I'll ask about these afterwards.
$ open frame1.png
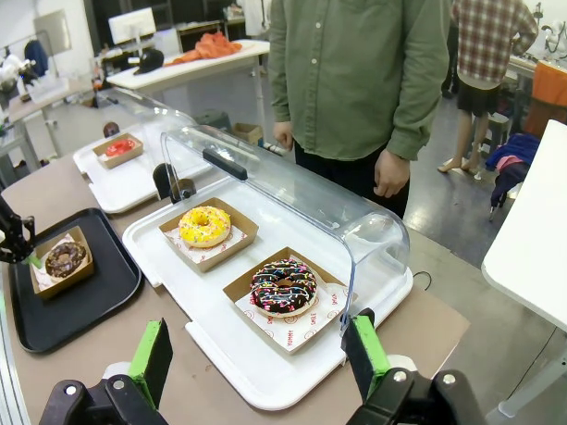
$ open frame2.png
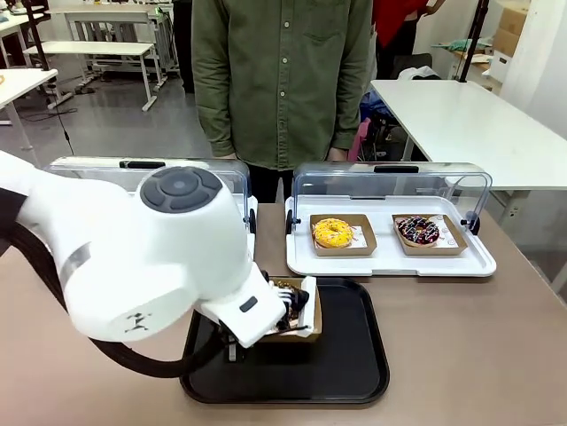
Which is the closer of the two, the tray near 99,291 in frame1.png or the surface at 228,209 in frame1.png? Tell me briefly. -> The tray near 99,291 in frame1.png, it seems.
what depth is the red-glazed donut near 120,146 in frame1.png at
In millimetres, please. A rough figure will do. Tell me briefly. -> 899mm from the camera.
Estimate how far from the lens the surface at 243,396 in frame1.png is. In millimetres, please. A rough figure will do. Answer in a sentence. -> I'd say 343mm.
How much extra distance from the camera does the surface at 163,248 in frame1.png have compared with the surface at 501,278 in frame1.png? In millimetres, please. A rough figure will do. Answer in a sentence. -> My estimate is 108mm.
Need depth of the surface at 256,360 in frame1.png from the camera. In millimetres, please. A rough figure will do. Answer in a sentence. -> That's 405mm.
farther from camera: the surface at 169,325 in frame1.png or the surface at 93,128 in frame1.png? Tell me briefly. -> The surface at 93,128 in frame1.png.
